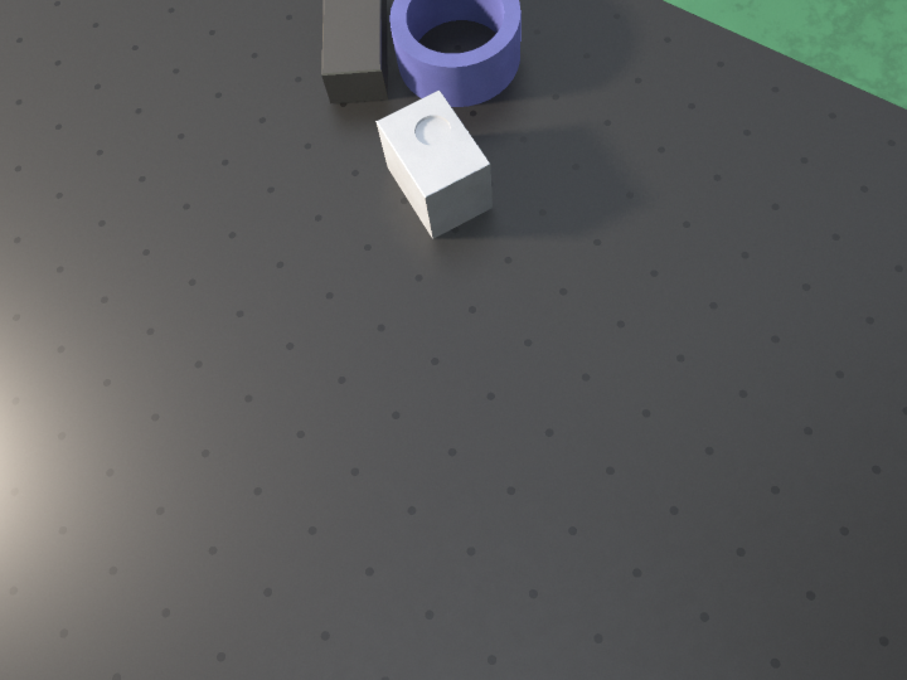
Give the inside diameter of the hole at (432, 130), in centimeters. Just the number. 2.6
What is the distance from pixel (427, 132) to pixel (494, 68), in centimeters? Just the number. 9.1
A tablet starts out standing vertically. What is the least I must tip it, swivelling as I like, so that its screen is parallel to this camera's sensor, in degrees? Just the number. 68
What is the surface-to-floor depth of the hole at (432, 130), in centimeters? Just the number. 0.3
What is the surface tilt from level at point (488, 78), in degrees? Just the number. 90
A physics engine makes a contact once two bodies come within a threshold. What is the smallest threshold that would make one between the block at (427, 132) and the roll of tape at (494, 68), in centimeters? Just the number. 3.0
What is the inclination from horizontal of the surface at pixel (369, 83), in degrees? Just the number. 90
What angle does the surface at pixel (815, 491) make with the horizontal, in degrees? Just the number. 0
